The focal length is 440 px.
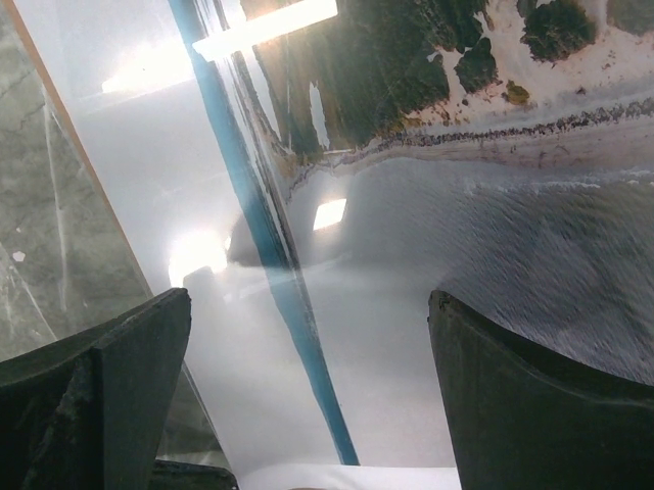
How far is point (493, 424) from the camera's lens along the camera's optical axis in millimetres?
91

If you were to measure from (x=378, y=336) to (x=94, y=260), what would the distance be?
0.13m

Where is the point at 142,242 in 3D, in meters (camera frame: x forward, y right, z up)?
(0.180, -0.075, 0.001)

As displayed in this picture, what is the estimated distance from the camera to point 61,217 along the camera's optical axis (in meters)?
0.19

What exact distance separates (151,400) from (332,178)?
8.4 centimetres

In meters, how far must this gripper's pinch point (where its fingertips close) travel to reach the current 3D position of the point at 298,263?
0.02

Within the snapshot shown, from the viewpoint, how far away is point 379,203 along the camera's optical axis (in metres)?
0.14

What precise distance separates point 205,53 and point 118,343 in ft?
0.30

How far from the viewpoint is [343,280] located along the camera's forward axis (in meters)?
0.16

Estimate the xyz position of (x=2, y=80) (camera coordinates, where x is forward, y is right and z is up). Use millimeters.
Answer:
(164, -122, 62)

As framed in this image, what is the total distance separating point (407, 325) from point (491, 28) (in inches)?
3.91

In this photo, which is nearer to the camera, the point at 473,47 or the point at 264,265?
the point at 473,47

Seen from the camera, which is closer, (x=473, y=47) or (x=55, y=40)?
(x=473, y=47)

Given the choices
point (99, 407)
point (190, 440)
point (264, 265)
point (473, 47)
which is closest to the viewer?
point (99, 407)

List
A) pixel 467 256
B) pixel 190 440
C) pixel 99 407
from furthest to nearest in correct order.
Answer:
pixel 190 440 → pixel 467 256 → pixel 99 407

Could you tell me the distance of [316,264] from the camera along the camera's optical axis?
0.16m

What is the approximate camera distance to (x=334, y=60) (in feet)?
0.42

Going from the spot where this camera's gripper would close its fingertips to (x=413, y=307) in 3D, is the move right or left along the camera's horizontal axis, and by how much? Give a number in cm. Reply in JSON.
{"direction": "right", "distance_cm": 3.7}

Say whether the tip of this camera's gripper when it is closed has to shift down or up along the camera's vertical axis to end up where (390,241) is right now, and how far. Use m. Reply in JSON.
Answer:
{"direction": "up", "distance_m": 0.019}

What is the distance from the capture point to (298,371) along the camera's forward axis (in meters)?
0.19

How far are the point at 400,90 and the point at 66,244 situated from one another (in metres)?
0.16

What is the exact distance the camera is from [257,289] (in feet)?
0.57

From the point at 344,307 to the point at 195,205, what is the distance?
67 millimetres

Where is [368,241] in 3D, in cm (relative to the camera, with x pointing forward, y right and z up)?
(15.2, 1.4, 0.1)

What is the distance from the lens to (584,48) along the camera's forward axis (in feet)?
0.37

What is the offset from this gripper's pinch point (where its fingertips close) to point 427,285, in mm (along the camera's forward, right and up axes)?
(4, 41, 4)

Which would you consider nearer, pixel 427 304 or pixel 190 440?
pixel 427 304
